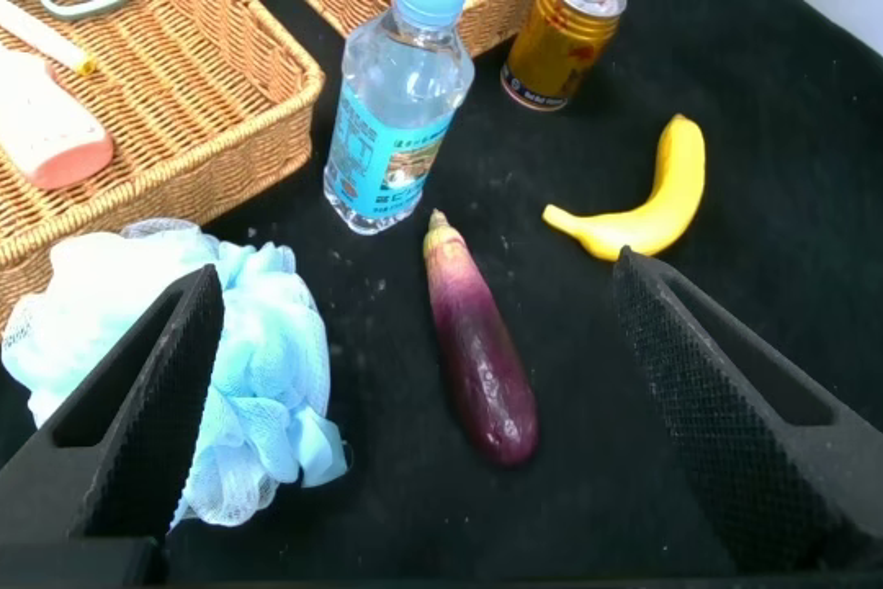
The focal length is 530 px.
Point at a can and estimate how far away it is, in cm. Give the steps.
Location: (568, 33)
Endpoints: (524, 28), (594, 62)
Span in the image = sqrt((594 - 524)^2 + (62 - 28)^2) = 78 px
True span ≈ 6.2 cm
Distance from the camera = focal length * true span / span in the image = 530 * 6.2 / 78 = 42.1 cm
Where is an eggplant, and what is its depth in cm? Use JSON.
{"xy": [494, 401], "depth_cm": 28.7}
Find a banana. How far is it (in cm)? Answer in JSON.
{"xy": [648, 228], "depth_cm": 37.6}
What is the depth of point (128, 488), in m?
0.080
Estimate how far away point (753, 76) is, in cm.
53.0
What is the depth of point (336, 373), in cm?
31.1
